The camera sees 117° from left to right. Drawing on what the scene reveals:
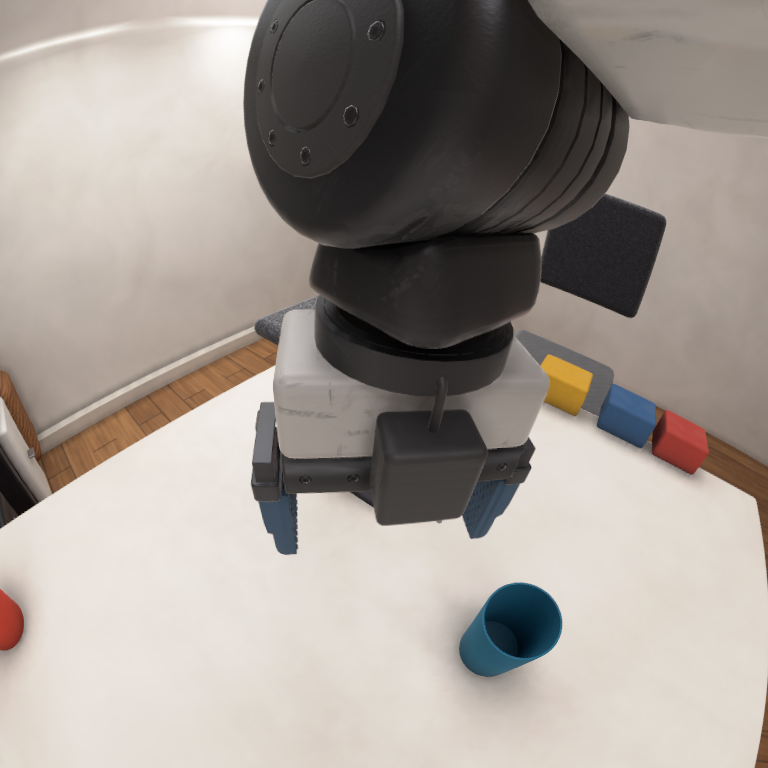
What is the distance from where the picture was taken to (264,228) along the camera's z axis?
6.235 ft

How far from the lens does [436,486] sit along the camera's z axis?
0.111 metres

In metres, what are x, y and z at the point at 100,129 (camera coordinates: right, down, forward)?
(-1.120, -1.005, 0.933)

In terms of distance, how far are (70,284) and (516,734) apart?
6.059ft

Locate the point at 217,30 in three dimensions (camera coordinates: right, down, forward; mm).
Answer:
(-758, -1610, 1041)

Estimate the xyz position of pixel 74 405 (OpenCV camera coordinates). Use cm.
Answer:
(-145.5, 10.1, 134.2)

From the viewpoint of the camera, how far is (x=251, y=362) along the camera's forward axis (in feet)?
6.464

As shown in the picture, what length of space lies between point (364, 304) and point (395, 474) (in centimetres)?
4.8

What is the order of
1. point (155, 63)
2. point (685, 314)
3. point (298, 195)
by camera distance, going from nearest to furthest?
1. point (298, 195)
2. point (155, 63)
3. point (685, 314)

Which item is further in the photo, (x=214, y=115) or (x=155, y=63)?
(x=214, y=115)

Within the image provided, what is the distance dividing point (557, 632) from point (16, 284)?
181.6 centimetres

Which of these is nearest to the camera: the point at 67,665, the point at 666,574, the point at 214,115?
the point at 67,665

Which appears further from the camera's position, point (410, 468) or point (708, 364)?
point (708, 364)

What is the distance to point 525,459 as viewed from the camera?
15.9 cm

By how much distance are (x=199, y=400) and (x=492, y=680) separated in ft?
5.665

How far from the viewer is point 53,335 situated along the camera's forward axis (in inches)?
45.23

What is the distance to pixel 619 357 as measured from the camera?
2.080m

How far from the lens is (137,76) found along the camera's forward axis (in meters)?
0.919

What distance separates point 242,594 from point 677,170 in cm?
248.2

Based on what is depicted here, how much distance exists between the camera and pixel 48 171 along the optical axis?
84.4 centimetres

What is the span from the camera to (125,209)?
121.2cm

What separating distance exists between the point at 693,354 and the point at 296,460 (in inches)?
99.57

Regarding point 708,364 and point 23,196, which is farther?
point 708,364
